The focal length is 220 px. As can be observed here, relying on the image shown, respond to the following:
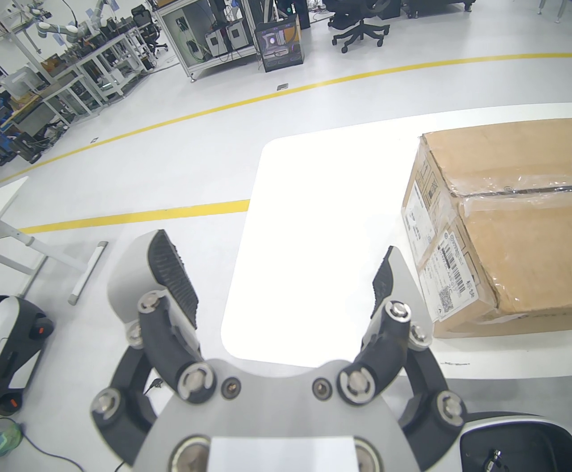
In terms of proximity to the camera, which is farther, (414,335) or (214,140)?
(214,140)

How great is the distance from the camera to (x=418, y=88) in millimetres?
1552

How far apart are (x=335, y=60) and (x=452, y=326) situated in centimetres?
272.8

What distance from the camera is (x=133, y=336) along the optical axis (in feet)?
0.26

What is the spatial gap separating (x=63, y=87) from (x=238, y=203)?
170.64 inches

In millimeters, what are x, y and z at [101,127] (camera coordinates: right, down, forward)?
(-2281, -1438, 2611)

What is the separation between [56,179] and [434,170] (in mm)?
3275

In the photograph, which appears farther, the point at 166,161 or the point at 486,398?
the point at 166,161

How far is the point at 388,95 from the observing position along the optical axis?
1.58m

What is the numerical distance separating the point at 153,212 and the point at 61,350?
3.070 feet

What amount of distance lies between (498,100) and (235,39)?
106.87 inches

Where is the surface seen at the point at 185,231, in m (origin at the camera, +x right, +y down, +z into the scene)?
(-0.546, -0.045, 1.257)

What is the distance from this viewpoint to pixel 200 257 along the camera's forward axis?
1119 mm

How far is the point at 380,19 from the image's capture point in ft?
7.86

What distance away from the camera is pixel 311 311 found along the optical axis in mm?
339

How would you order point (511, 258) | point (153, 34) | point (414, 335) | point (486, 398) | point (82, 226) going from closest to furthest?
point (414, 335), point (511, 258), point (486, 398), point (82, 226), point (153, 34)

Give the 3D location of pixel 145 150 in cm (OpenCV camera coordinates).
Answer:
(-124.4, -83.2, 196.6)

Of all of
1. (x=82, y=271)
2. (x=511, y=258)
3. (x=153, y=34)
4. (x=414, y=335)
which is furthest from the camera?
(x=153, y=34)

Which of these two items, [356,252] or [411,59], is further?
[411,59]

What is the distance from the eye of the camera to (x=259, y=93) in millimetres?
2064

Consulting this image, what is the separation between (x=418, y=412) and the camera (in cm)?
6.8

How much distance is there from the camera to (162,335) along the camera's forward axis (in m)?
0.07

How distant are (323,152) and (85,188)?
2356 mm
